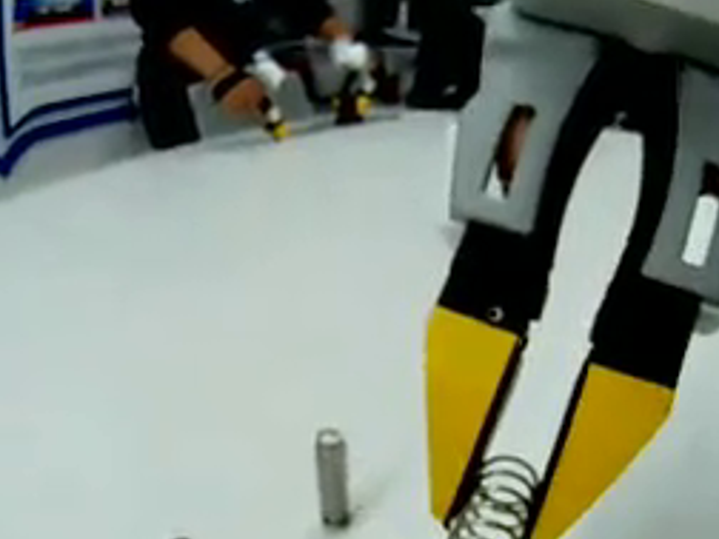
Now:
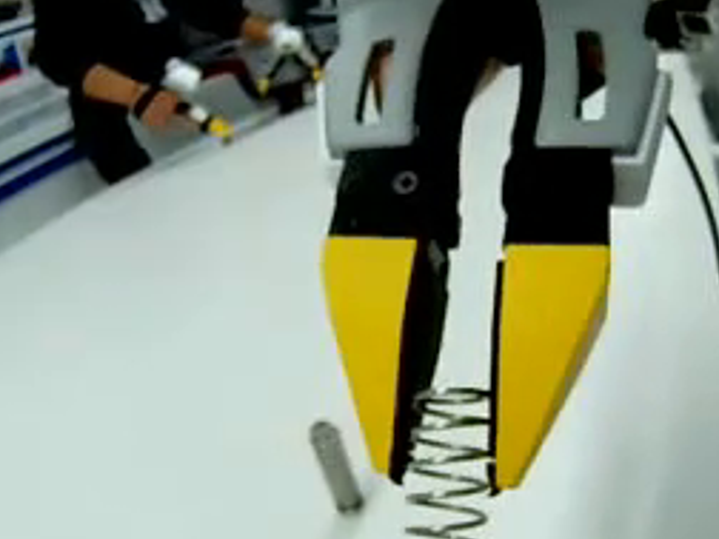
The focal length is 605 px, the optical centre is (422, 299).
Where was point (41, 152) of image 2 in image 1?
[94, 102]
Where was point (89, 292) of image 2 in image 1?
[114, 248]
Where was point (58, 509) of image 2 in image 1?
[37, 452]
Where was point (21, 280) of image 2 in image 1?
[47, 220]
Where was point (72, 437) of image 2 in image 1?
[67, 386]
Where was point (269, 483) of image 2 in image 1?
[259, 479]
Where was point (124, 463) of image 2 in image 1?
[114, 424]
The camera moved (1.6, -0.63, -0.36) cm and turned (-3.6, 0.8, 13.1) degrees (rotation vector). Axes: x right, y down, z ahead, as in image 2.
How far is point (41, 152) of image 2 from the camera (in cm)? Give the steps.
Same point in image 1: (94, 102)
Lens distortion: too large to triangulate
Depth by eye ~ 201.6 cm
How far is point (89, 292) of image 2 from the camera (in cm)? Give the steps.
Same point in image 1: (114, 248)
Lens distortion: too large to triangulate
Depth by eye ~ 66.1 cm
